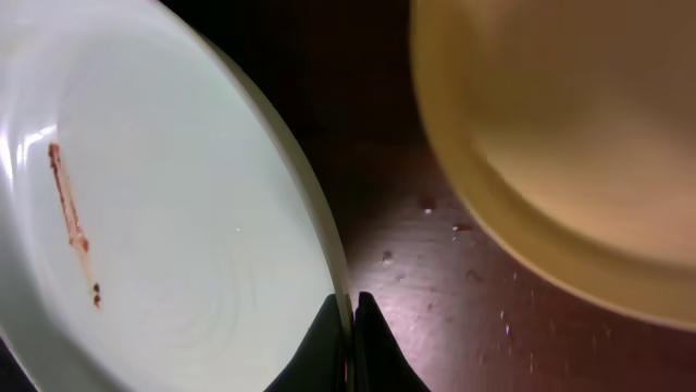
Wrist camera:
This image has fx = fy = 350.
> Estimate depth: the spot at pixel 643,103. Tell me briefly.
4.6 inches.
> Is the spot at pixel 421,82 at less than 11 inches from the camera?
Yes.
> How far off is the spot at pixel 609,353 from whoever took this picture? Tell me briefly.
About 5.6 inches.
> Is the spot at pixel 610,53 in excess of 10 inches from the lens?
No.
